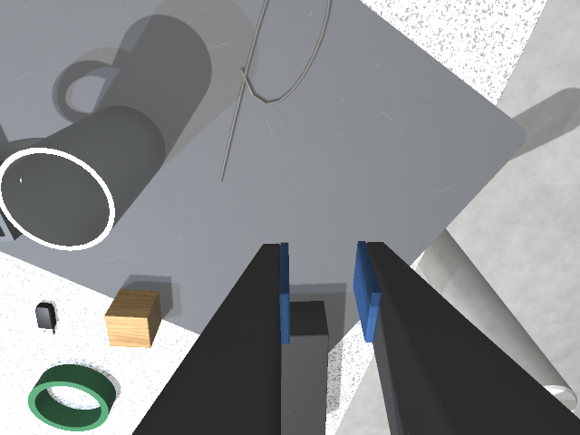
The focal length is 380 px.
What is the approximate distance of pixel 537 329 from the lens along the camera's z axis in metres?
1.291

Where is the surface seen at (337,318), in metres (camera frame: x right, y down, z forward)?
(0.054, 0.114, 0.426)

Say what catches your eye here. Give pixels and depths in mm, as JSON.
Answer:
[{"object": "plug", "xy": [46, 318], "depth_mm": 404}, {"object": "block", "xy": [133, 318], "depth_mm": 366}, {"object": "mug", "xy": [69, 190], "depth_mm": 285}, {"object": "box", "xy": [304, 371], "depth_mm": 390}]

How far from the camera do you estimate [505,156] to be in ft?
1.114

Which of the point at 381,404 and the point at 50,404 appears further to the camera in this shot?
the point at 381,404

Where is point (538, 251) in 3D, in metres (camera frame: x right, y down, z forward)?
(0.752, 0.103, 1.140)

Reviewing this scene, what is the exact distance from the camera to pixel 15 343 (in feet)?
1.420

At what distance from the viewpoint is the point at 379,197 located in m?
0.356

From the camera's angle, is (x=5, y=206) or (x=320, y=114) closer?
(x=5, y=206)

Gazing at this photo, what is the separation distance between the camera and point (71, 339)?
0.432 metres

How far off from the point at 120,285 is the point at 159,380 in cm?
14.8

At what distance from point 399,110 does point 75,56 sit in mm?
262

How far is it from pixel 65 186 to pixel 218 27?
6.56 inches

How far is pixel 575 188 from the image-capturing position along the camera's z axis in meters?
1.044

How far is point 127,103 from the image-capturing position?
0.311 metres

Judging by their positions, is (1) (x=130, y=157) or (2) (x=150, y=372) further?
(2) (x=150, y=372)

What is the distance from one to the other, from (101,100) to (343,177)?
21.5 cm

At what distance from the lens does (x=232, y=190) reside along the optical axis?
1.147ft
